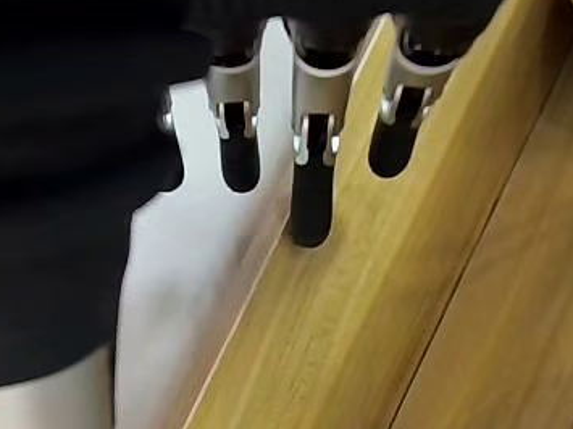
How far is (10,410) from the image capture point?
0.174ft

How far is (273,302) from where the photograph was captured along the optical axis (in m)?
0.144

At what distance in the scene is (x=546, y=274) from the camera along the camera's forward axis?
168 millimetres

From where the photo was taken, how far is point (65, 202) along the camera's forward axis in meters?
0.045

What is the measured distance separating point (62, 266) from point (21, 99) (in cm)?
1.6

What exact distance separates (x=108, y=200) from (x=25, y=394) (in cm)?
2.6

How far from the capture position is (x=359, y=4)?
68 millimetres

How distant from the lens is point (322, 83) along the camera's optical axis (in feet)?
0.392

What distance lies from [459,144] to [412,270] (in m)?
0.039

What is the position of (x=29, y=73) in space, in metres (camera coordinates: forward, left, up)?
(0.042, 0.021, 0.012)

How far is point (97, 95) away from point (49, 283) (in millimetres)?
19

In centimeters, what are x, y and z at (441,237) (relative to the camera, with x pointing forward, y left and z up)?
(16.5, -4.7, -0.8)

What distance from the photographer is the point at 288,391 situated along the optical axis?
0.144 meters

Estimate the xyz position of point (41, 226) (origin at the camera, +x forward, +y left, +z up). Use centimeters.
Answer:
(4.5, 2.3, -0.1)

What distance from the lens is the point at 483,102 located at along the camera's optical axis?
16.5 centimetres

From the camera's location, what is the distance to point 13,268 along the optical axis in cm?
4.6
